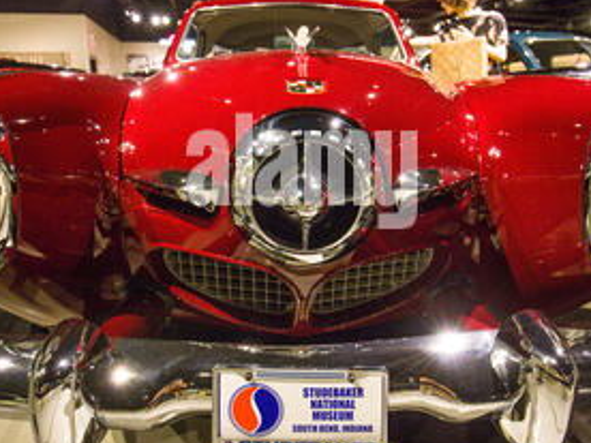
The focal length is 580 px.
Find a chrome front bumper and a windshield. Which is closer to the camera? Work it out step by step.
Chrome front bumper: at (178, 375), depth ≈ 124.4 cm
Windshield: at (285, 24), depth ≈ 267.8 cm
Depths: 124.4 < 267.8
Answer: chrome front bumper
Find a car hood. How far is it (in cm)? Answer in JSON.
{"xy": [268, 90], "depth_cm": 148.6}
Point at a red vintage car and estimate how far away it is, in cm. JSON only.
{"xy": [290, 240], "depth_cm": 134.9}
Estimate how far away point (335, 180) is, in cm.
133.6
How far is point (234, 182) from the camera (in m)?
1.357
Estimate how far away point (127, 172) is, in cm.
143.1
